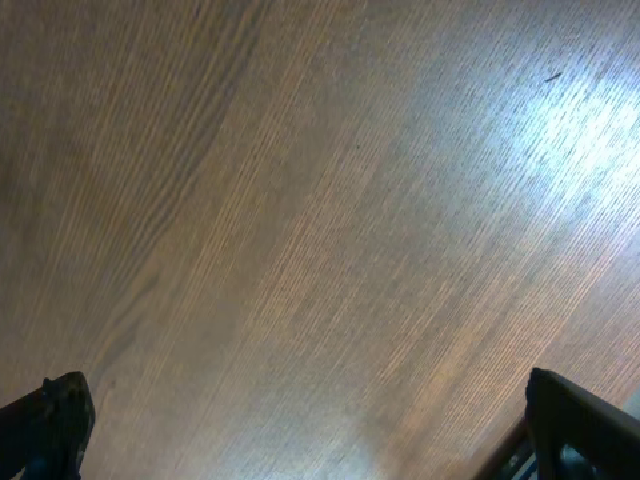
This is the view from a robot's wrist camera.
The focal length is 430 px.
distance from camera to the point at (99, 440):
341mm
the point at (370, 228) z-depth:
292mm
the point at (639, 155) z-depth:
287mm
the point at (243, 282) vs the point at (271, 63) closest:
The point at (271, 63)
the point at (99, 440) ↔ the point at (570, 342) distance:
377mm
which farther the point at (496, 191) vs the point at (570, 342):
The point at (570, 342)
